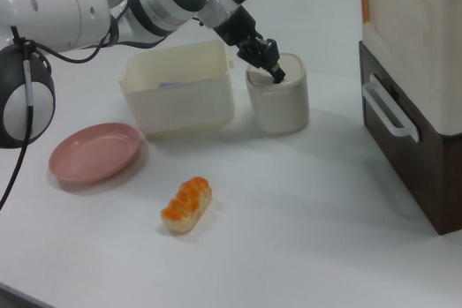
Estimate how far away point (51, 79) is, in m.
0.638
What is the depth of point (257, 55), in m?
1.073
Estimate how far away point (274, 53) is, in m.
1.060
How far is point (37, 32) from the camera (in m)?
0.652
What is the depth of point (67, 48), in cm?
71.8
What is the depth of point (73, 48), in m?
0.727
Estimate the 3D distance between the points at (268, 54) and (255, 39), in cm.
4.0
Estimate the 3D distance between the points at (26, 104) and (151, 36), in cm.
39.3
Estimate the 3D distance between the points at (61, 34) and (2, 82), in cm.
12.8
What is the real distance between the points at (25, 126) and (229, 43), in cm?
51.5
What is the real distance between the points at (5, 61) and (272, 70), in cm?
58.7
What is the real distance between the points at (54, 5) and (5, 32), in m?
0.068
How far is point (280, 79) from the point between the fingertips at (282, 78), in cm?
1.2
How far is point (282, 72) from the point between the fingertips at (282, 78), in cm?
1.8
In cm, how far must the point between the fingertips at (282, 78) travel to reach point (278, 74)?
2.2
